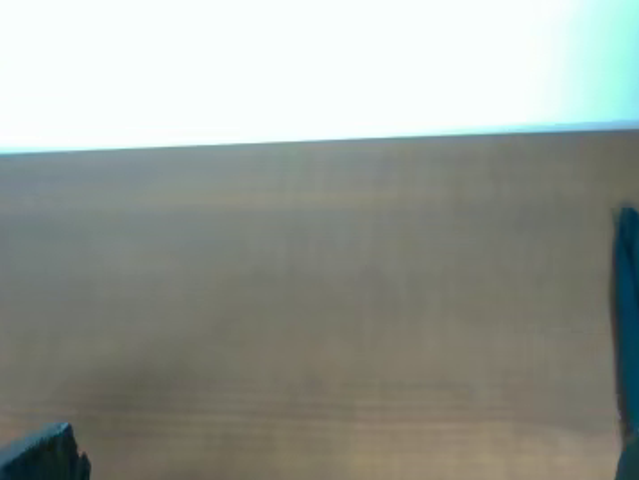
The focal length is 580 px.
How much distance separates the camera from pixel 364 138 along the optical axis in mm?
713

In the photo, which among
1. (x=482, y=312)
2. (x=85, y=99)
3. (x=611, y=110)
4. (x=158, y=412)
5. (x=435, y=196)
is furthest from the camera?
(x=85, y=99)

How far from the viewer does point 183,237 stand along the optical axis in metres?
0.591

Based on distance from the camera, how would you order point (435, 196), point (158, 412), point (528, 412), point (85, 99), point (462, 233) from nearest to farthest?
1. point (528, 412)
2. point (158, 412)
3. point (462, 233)
4. point (435, 196)
5. point (85, 99)

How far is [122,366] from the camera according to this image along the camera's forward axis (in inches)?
18.18

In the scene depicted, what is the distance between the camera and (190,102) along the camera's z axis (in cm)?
71.5

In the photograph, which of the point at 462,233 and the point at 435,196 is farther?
the point at 435,196

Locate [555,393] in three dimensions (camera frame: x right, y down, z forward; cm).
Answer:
(16.6, 10.8, 39.9)

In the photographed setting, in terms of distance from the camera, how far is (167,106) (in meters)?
0.720

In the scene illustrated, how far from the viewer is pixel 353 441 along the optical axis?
0.387 meters

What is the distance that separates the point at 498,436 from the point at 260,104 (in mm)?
480

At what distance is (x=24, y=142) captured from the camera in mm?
769

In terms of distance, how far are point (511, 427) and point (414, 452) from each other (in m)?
0.068

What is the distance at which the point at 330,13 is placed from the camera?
63.3 cm

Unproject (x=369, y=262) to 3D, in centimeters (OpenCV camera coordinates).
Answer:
(4.7, 2.1, 53.2)

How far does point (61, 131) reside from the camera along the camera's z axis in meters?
0.755

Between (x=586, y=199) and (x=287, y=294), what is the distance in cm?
31.7

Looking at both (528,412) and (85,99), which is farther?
(85,99)

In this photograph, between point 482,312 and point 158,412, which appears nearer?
point 158,412

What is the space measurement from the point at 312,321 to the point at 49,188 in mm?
395

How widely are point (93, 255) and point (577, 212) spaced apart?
477 mm

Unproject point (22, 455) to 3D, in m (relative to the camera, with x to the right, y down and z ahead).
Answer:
(-0.040, 0.029, 0.081)

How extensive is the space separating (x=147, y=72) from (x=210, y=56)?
0.081m
